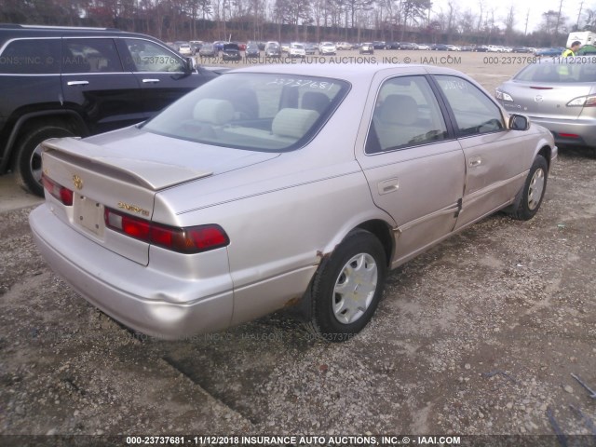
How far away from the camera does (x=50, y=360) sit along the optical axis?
2.70m

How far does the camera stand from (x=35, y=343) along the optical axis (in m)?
2.86

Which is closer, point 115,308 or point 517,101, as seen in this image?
point 115,308

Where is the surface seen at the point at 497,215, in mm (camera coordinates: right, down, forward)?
(2119, -84, 5125)

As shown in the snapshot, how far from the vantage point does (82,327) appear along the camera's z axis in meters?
3.02

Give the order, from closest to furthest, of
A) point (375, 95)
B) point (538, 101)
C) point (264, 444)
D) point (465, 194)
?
point (264, 444)
point (375, 95)
point (465, 194)
point (538, 101)

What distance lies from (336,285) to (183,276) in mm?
985

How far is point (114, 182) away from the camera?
2.22m

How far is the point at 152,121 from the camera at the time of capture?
3318 millimetres

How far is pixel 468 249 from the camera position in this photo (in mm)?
4348

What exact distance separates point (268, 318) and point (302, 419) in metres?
0.92

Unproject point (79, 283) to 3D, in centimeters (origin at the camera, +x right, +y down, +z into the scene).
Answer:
(-111, 30, 245)

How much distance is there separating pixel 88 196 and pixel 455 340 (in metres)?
2.27

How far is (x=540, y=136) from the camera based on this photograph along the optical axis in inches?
188

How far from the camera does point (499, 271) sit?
392 centimetres

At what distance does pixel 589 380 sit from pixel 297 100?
2.29 meters

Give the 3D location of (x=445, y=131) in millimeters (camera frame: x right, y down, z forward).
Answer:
(1063, -661, 3479)

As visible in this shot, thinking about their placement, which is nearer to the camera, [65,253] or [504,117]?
[65,253]

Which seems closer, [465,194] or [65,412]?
[65,412]

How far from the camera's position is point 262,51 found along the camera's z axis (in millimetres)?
50750

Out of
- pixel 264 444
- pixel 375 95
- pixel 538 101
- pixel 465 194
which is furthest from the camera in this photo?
pixel 538 101

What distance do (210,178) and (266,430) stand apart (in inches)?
47.6

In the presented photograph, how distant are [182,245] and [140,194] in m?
0.31
